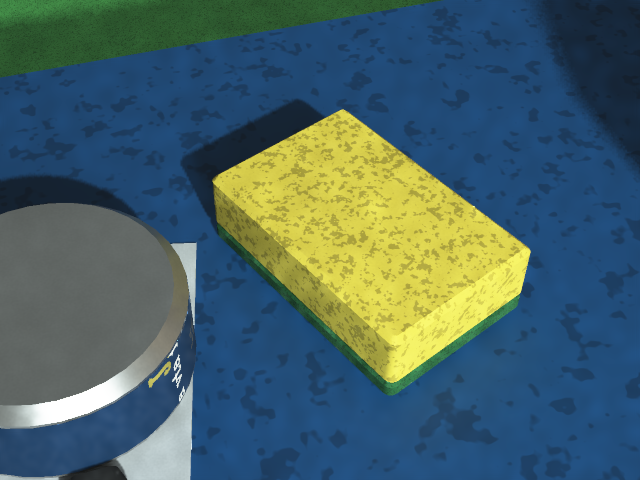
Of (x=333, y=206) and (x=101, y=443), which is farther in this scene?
(x=333, y=206)

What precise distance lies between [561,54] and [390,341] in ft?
0.659

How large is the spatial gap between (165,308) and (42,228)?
0.172 feet

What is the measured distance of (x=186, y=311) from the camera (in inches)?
11.36

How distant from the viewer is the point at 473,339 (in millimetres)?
323

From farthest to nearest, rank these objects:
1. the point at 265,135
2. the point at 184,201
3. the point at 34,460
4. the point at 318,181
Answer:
the point at 265,135 > the point at 184,201 > the point at 318,181 > the point at 34,460

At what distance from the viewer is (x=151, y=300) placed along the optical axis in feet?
0.939

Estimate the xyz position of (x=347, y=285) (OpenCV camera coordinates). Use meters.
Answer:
(0.008, 0.014, 0.301)

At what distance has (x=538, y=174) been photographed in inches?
14.88

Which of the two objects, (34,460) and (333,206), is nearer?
(34,460)

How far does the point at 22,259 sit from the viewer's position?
29.7 centimetres

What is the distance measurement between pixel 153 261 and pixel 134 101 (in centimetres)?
13.0

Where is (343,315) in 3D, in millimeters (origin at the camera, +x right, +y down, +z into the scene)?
(7, 23, 303)

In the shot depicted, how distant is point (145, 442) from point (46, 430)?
0.038m

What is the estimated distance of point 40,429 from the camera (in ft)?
0.862

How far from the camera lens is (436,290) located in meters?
0.300

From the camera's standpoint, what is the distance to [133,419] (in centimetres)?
27.9
